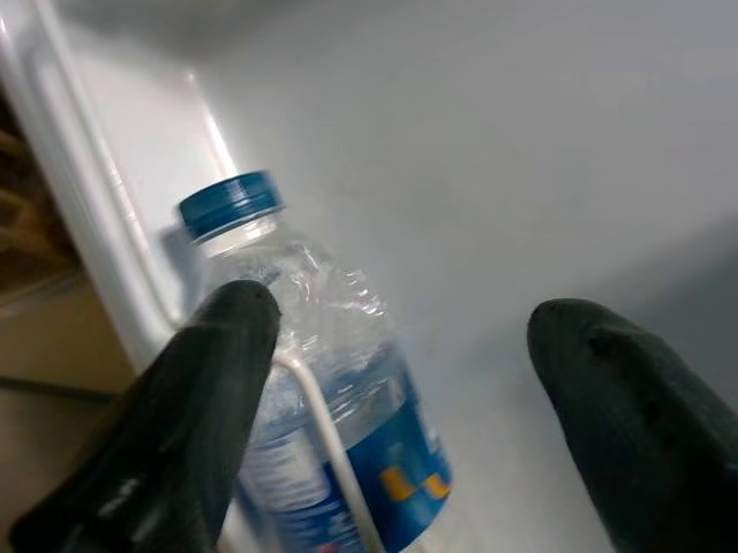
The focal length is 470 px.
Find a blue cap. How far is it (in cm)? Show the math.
Pixel: (242, 198)
Edges: (184, 222), (274, 186)
Apparent size = √((274 − 184)² + (222 − 186)²) = 97 px
Actual size ≈ 3.1 cm
Distance = focal length × actual size / apparent size = 470 × 3.1 / 97 = 15.0 cm
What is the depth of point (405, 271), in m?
0.19
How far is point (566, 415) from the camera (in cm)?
8.6
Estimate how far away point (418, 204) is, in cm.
18.3
